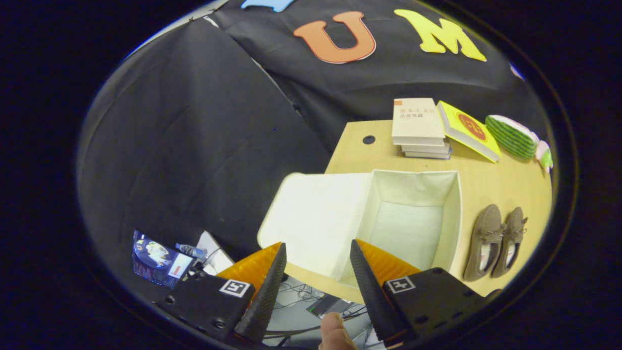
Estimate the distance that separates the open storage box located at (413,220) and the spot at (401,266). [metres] 0.354 metres.
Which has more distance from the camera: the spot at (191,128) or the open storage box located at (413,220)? The spot at (191,128).
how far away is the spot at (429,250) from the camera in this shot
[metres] 0.284 metres.
